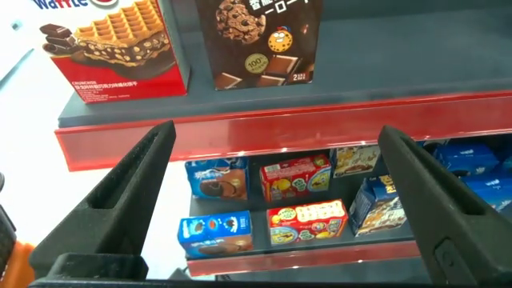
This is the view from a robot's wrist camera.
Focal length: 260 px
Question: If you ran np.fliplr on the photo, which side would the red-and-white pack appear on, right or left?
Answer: right

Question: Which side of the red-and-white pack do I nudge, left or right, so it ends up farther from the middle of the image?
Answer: right

